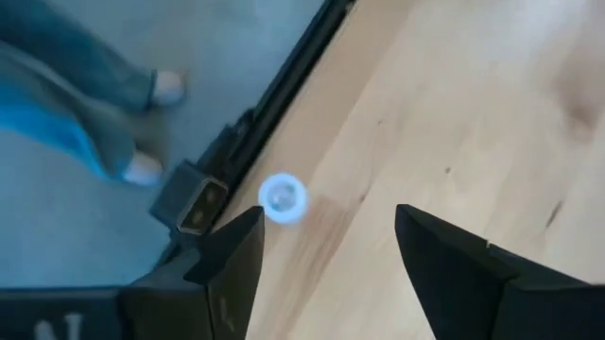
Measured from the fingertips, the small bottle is 10 centimeters away.
